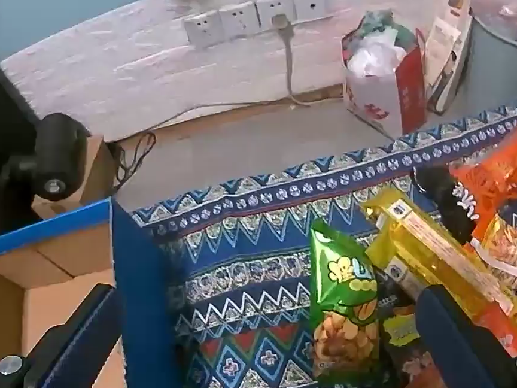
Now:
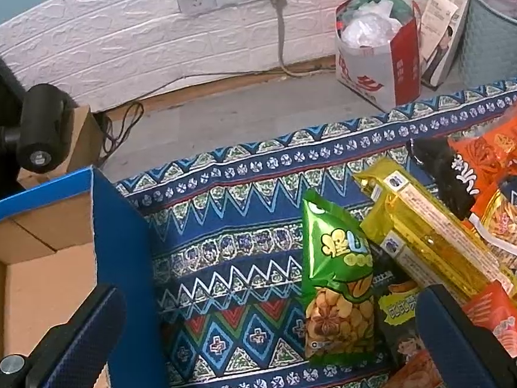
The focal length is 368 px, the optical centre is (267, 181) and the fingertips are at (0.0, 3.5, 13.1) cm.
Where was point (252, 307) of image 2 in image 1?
[263, 331]
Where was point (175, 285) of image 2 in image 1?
[189, 310]
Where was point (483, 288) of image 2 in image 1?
[483, 309]
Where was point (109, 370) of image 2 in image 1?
[127, 387]
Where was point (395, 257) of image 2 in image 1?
[399, 282]
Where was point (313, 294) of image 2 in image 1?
[321, 318]
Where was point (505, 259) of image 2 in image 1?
[505, 280]
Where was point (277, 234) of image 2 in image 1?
[287, 262]
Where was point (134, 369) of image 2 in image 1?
out of view
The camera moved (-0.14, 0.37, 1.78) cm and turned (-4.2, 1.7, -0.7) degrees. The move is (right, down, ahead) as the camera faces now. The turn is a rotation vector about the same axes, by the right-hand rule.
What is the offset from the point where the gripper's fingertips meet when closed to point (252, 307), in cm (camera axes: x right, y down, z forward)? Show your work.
In image 1: (263, 331)
Lens distortion: small
Without the rotation = (263, 331) rotated by (4.2, -1.7, 0.7) degrees = (251, 300)
Parallax in y = 300 - 307 = -7 px, too small to triangulate
Depth ≈ 29.2 cm
Right of the camera ≈ -1.3 cm
Down from the camera ≈ 10.5 cm
Offset = (right, down, depth) - fingertips = (-1.3, 10.5, 29.2) - (0.0, 3.5, 13.1) = (-1.3, 7.0, 16.1) cm
Would the fingertips close on that exact spot? no
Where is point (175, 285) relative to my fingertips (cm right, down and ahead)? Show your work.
In image 1: (189, 310)
Lens distortion: small
Without the rotation = (189, 310) rotated by (4.2, -1.7, 0.7) degrees = (178, 280)
Parallax in y = 280 - 285 = -5 px, too small to triangulate
Depth ≈ 32.3 cm
Right of the camera ≈ -8.6 cm
Down from the camera ≈ 9.6 cm
Offset = (right, down, depth) - fingertips = (-8.6, 9.6, 32.3) - (0.0, 3.5, 13.1) = (-8.6, 6.1, 19.2) cm
Would the fingertips close on that exact spot? no
